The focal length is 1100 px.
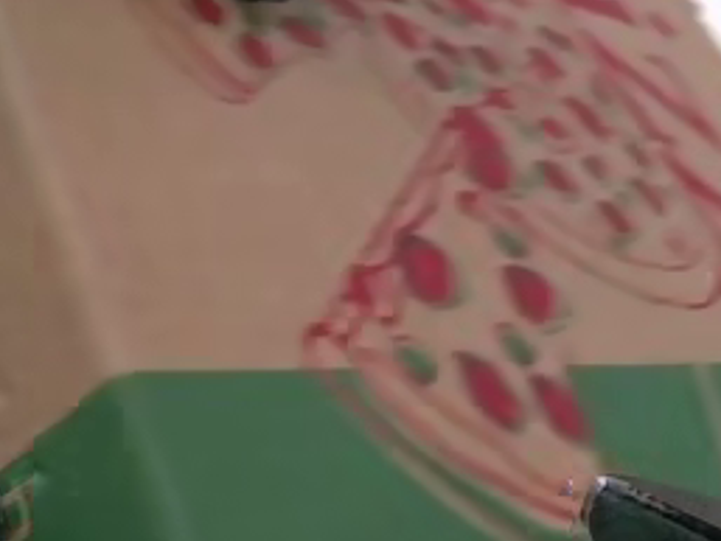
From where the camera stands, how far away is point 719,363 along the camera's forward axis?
0.179 m

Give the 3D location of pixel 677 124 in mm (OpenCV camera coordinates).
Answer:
(62, -28, 231)

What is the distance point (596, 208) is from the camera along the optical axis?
0.610 ft

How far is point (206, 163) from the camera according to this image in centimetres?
12.9

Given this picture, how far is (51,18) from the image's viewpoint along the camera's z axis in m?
0.127

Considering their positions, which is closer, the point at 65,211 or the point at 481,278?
the point at 65,211

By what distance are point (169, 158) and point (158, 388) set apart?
0.033 meters

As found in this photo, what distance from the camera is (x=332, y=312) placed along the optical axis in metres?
0.127

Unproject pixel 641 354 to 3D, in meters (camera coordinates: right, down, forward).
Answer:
(0.040, 0.013, 0.166)

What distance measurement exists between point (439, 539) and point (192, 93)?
0.061 m

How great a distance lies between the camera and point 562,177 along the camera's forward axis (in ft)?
0.610

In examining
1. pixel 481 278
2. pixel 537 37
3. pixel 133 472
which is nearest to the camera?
pixel 133 472

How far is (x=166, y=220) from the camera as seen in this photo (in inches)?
4.65

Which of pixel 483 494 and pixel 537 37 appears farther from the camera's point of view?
pixel 537 37

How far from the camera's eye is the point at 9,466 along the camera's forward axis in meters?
0.104

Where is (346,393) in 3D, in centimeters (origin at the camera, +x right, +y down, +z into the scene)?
(-0.2, 1.3, 11.9)

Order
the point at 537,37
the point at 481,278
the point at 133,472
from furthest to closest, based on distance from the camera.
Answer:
the point at 537,37
the point at 481,278
the point at 133,472

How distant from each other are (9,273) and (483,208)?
0.250 ft

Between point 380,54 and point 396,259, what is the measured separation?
43 mm

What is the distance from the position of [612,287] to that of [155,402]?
3.66 inches

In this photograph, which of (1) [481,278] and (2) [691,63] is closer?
(1) [481,278]

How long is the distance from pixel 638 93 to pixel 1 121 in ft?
0.481

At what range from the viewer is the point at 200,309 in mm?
112
